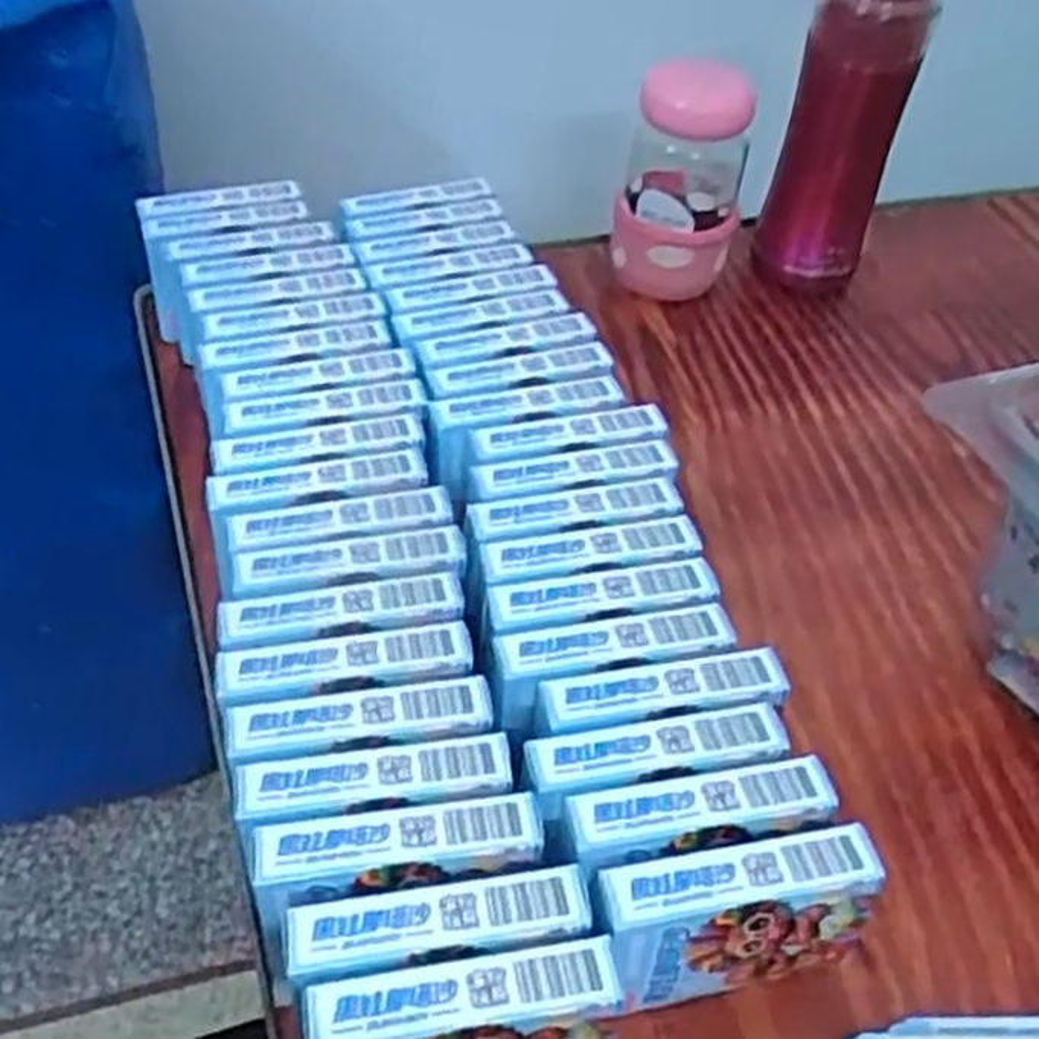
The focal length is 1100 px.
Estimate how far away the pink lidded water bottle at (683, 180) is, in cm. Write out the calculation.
Edge pixels: (697, 58), (662, 300)
Real size ≈ 14.9 cm
Size in the image = √((697 − 662)² + (300 − 58)²) = 245 px
Depth = focal length × real size / size in the image = 1100 × 14.9 / 245 = 66.9 cm
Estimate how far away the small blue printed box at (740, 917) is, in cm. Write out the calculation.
Edge pixels: (604, 926), (884, 870)
Real size ≈ 9.6 cm
Size in the image = √((884 − 604)² + (926 − 870)²) = 286 px
Depth = focal length × real size / size in the image = 1100 × 9.6 / 286 = 36.9 cm
